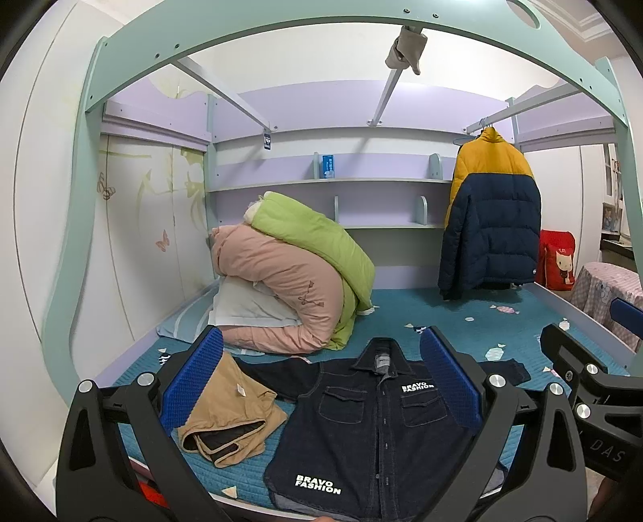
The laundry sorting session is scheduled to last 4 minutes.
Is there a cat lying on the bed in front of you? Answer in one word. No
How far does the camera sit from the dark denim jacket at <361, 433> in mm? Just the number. 462
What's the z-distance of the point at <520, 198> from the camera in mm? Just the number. 819
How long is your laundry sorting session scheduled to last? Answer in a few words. 4 minutes
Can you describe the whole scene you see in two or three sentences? I am facing a bed with a teal cover, framed by a pale green arch with lilac panels and shelves behind it. A dark jacket and a tan garment lie on the bed, with folded pink and green bedding behind them. A yellow and navy puffer jacket hangs on the right near a red bag.
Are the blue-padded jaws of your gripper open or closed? Open
